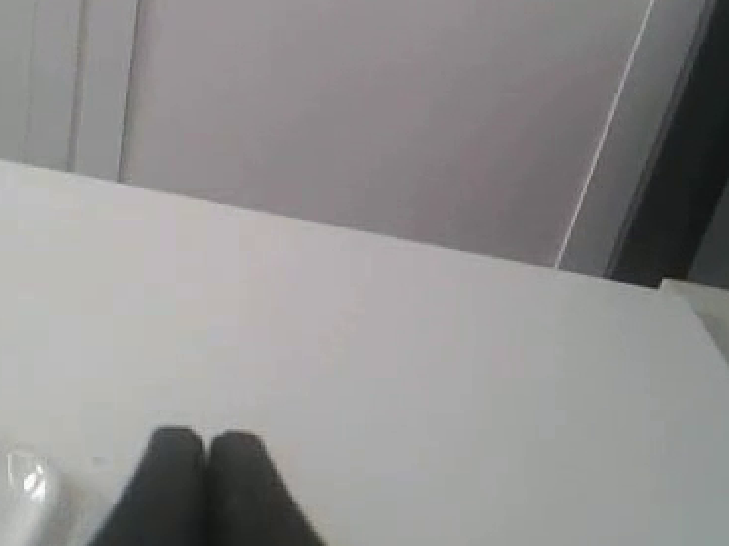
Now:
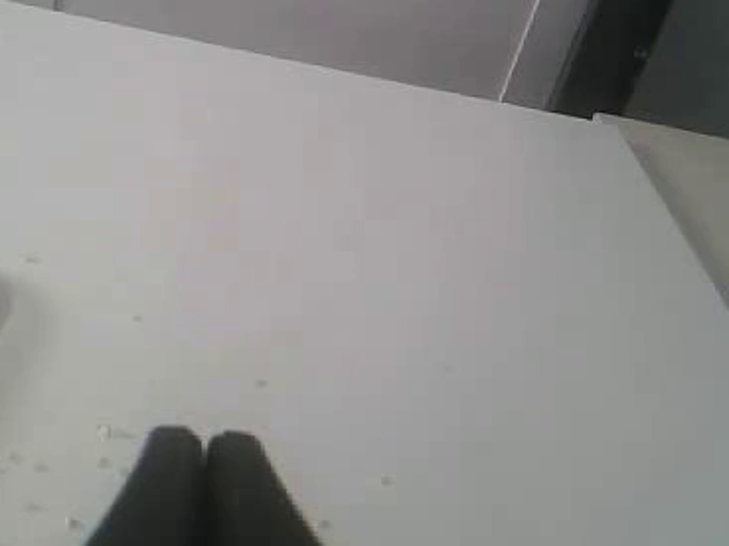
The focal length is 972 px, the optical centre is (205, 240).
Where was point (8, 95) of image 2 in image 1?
[76, 278]
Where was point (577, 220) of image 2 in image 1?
[647, 405]
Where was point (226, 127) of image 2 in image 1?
[287, 306]
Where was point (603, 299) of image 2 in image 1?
[677, 498]
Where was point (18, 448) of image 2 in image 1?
out of view
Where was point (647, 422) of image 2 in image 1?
out of view
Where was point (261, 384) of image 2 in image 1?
out of view
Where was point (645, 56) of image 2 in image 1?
[708, 215]
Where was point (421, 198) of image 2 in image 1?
[485, 383]
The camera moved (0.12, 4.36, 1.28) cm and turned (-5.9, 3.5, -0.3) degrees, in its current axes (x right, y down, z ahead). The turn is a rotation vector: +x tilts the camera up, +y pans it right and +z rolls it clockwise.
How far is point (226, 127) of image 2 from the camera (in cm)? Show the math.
In image 1: (287, 306)
Lens distortion: small
Corrected for the turn = (287, 306) rotated by (5.9, -3.5, 0.3) degrees = (227, 206)
Parallax in y = 206 - 127 = 79 px
Pixels from centre = 206 - 240 = -34 px
Depth = (focal length × move down - pixels from centre × move ahead) / parallax = (972 × 4.36 - (-34) × 1.28) / 79 = (4237.92 - (-43.52)) / 79 = 4281.44 / 79 = 54.2 cm
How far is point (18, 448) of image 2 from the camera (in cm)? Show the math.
In image 1: out of view, so can't triangulate
Depth ≈ 33.6 cm
